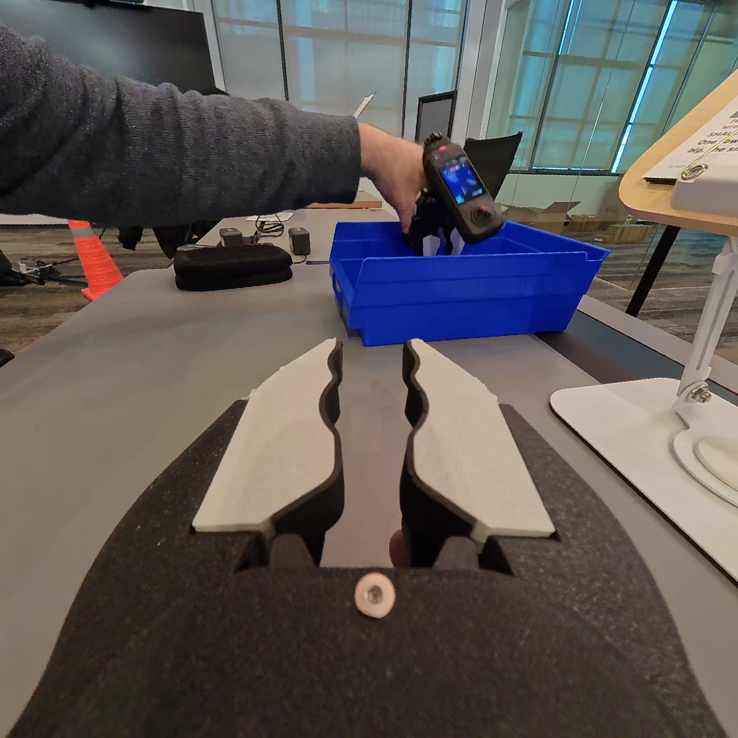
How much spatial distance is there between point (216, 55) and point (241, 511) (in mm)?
5420

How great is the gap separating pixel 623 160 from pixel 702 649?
6.769 metres

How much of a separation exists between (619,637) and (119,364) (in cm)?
40.7

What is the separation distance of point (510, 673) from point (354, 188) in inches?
17.28

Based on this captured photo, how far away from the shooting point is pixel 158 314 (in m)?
0.435

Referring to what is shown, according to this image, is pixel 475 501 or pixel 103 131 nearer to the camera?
pixel 475 501

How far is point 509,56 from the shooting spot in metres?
4.068

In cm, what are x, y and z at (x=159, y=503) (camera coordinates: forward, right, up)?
(6.6, -4.2, -2.7)

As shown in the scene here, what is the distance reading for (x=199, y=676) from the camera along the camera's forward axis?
0.041 m

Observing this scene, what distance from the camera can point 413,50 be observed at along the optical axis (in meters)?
4.118

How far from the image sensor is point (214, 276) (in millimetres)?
511

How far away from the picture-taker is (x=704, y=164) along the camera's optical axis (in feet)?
0.632

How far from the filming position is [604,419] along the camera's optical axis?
26.8 cm

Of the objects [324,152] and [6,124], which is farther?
[324,152]

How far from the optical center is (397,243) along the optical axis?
504 millimetres

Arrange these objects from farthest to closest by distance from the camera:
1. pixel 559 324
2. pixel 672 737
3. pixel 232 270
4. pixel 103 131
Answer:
pixel 232 270, pixel 559 324, pixel 103 131, pixel 672 737

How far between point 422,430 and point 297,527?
0.120 ft

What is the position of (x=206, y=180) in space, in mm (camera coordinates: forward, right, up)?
(327, -161, 186)

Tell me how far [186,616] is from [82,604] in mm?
19

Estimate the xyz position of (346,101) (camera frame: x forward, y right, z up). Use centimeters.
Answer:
(425.8, -29.3, 346.4)

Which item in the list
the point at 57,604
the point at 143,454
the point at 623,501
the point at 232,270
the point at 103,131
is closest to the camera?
the point at 57,604

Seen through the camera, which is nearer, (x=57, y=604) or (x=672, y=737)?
(x=672, y=737)

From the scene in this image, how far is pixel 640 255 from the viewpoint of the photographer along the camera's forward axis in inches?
151.59
